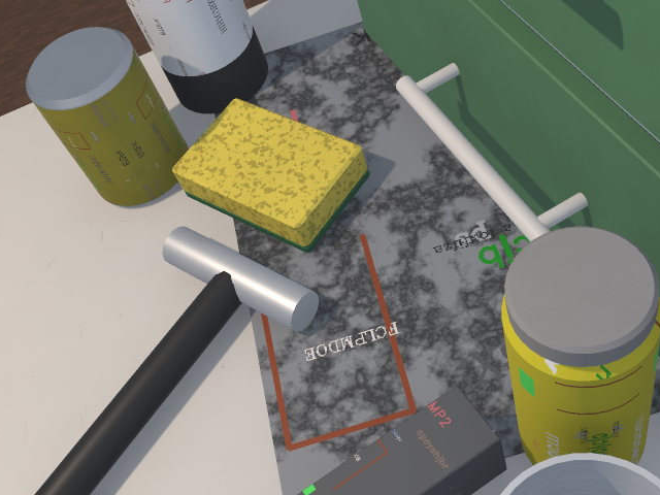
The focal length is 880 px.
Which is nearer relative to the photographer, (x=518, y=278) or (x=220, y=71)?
(x=518, y=278)

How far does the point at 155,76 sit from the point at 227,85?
93 millimetres

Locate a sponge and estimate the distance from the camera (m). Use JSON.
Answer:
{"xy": [272, 173], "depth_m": 0.579}

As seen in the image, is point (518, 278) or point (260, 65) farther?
point (260, 65)

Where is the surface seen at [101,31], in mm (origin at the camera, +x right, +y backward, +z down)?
(-151, -580, -142)

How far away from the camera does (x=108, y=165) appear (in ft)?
1.950

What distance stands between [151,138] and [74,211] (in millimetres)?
97

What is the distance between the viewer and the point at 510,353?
368mm

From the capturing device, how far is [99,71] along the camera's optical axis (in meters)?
0.557

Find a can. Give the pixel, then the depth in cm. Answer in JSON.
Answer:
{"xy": [107, 114], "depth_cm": 56.1}

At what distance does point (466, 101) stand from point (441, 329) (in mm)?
138

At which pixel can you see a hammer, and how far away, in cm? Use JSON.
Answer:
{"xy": [180, 350], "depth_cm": 52.6}

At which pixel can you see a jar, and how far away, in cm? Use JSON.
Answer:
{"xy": [582, 343], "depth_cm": 32.9}

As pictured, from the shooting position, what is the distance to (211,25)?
60.8 cm

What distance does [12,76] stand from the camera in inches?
73.06

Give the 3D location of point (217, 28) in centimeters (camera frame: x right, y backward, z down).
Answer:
(-7.9, -61.3, -15.3)

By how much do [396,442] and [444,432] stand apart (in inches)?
0.98

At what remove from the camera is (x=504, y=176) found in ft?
1.757

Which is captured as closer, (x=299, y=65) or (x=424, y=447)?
(x=424, y=447)

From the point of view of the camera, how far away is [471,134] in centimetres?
55.2

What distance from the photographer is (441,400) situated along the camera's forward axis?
446 mm
